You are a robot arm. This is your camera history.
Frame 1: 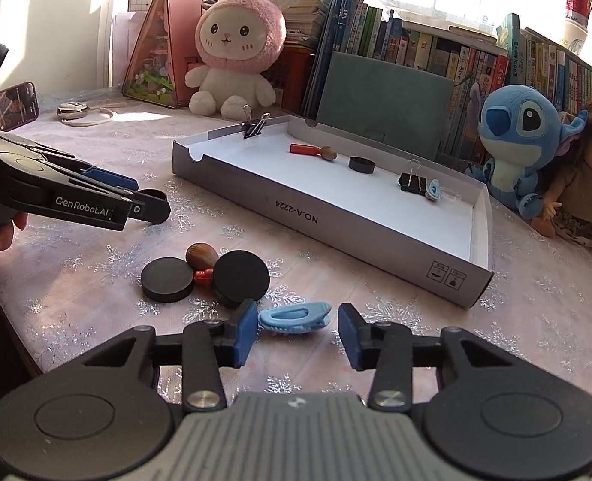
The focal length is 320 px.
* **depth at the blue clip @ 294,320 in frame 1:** 16.2 cm
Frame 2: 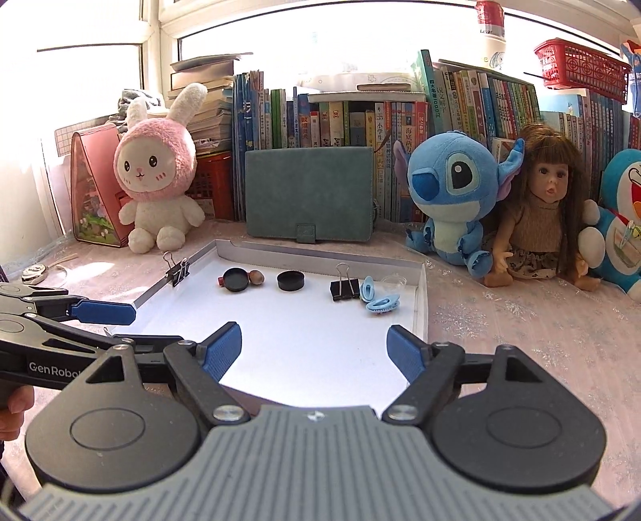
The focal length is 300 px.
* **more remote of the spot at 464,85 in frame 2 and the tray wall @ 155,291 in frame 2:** the spot at 464,85 in frame 2
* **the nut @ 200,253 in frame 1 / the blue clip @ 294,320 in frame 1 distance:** 7.4 cm
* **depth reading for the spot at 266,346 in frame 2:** 28.3 cm
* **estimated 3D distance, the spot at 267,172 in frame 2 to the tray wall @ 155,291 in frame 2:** 26.7 cm
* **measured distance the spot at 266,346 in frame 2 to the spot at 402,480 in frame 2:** 25.9 cm
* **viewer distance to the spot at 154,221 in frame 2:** 48.3 cm
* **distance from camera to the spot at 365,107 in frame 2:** 48.3 cm
